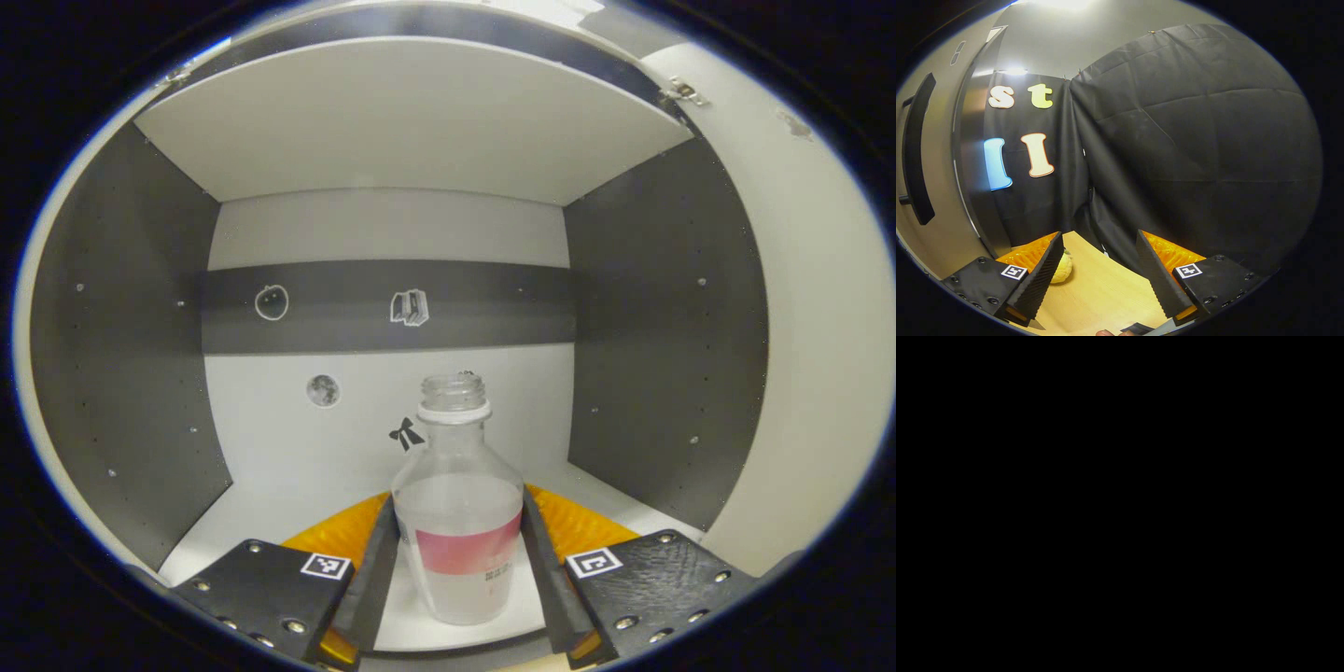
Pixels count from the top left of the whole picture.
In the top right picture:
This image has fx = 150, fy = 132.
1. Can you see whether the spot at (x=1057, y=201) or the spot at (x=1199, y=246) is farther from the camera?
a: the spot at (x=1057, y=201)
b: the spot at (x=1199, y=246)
a
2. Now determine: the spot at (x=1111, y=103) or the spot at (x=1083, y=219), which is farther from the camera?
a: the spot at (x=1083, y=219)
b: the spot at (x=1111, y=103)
a
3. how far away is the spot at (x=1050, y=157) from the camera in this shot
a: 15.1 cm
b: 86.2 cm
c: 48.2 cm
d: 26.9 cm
b
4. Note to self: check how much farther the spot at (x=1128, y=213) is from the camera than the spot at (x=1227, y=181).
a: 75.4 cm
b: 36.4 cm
b
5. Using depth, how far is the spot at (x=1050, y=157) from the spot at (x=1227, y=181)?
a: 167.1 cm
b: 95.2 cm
b
